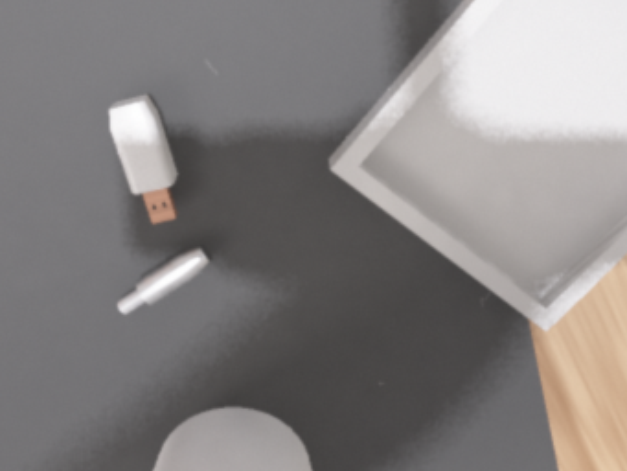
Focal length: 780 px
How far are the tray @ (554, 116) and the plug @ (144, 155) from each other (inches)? 5.2in
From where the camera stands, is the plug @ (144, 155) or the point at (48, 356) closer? Closer: the plug @ (144, 155)
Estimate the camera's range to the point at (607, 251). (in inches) Around 10.5in.
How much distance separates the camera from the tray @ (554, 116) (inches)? 10.0in from the camera.
